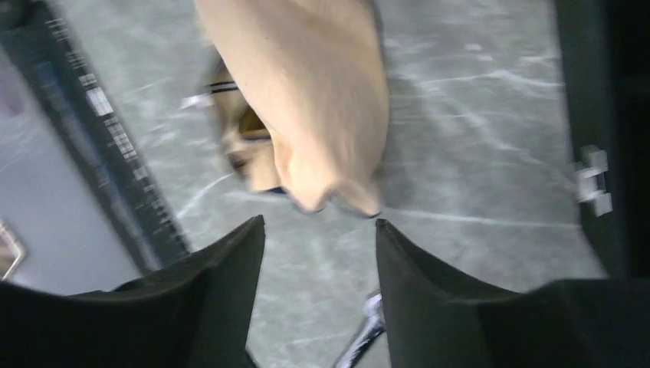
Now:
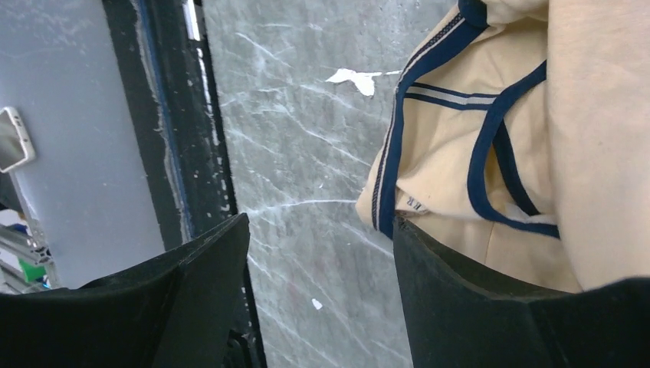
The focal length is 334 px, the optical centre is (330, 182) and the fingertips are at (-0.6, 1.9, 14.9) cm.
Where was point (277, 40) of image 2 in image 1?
[152, 94]
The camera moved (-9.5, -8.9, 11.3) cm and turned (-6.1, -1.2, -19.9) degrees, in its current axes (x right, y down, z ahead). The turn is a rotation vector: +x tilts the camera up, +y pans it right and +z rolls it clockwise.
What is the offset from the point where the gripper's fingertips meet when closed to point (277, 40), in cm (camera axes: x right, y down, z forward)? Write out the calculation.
Match in image 1: (152, 94)
Lens distortion: small
With the camera's turn undone = (152, 94) rotated by (6.1, 1.2, 19.9) degrees = (201, -1)
Shift in x = 201 - 277 = -76 px
Pixels from centre = 201 - 330 = -129 px
Depth = (focal length * move right - pixels from centre * move ahead) / shift = (334 * (-9.5) - (-129) * 11.3) / (-76) = (-3173 - (-1457.7)) / (-76) = -1715.3 / (-76) = 22.6 cm
Right of the camera = (x - centre x) * depth / focal length = (277 - 330) * 22.6 / 334 = -3.6 cm
Down from the camera = (y - centre y) * depth / focal length = (40 - 182) * 22.6 / 334 = -9.6 cm
From the fingertips = (right, down, depth) - fingertips = (-3.6, -9.6, 22.6) - (-0.6, 1.9, 14.9) = (-3.0, -11.5, 7.7) cm
Would the fingertips close on that exact spot? no
